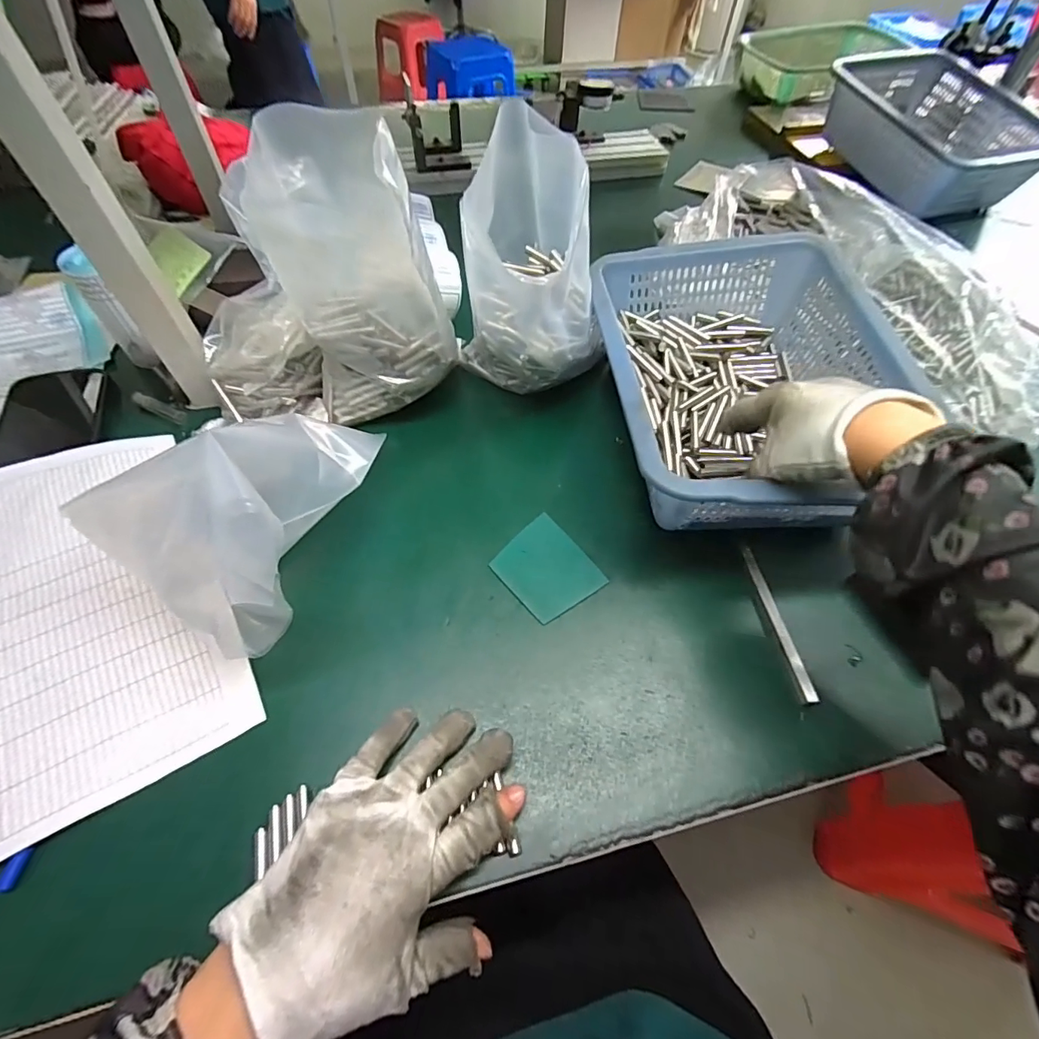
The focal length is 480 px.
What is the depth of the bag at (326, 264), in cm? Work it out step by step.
Edge pixels: (280, 105), (392, 413)
True size: about 28.4 cm
Apparent size = sqrt((392 - 280)^2 + (413 - 105)^2) = 328 px
Depth = focal length * true size / apparent size = 480 * 28.4 / 328 = 41.6 cm
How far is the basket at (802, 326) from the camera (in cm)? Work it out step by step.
Edge pixels: (614, 384), (930, 384)
True size: about 27.3 cm
Apparent size = 930 - 614 = 316 px
Depth = focal length * true size / apparent size = 480 * 27.3 / 316 = 41.5 cm
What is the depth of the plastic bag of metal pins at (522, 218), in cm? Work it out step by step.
Edge pixels: (520, 98), (524, 394)
True size: about 25.5 cm
Apparent size = sqrt((524 - 520)^2 + (394 - 98)^2) = 296 px
Depth = focal length * true size / apparent size = 480 * 25.5 / 296 = 41.4 cm
